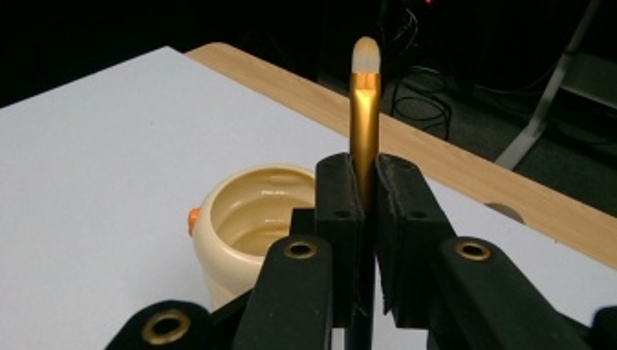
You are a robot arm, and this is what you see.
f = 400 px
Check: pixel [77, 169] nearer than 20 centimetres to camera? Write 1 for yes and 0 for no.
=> 0
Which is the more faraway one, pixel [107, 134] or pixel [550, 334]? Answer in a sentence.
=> Looking at pixel [107, 134] and pixel [550, 334], the one further back is pixel [107, 134].
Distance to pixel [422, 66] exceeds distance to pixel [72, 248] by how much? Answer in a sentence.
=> The extra depth of pixel [422, 66] over pixel [72, 248] is 168.3 centimetres.
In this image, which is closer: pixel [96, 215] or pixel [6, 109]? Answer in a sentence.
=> Of the two, pixel [96, 215] and pixel [6, 109], the one nearest the camera is pixel [96, 215].
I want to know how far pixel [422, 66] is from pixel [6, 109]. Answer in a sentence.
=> The segment joining pixel [422, 66] and pixel [6, 109] has a length of 187.3 centimetres.
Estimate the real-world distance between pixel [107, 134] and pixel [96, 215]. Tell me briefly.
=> Straight-line distance, pixel [107, 134] to pixel [96, 215]: 12.9 centimetres.
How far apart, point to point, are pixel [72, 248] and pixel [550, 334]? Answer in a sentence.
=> The real-world distance between pixel [72, 248] and pixel [550, 334] is approximately 39.0 centimetres.
